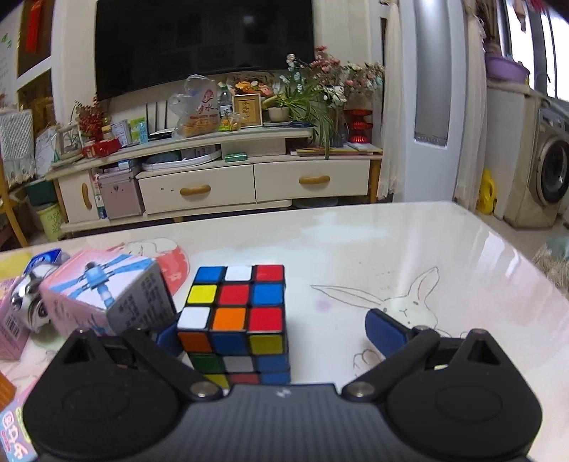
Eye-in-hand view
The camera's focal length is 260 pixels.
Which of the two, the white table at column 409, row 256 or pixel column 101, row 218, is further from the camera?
Pixel column 101, row 218.

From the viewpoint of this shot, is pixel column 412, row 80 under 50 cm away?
No.

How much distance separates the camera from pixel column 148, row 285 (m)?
Approximately 0.107 m.

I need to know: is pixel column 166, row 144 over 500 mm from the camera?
Yes.

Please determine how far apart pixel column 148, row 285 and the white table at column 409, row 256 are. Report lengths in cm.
Approximately 20.2 cm.

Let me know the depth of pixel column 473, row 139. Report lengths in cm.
Approximately 82.2 cm.

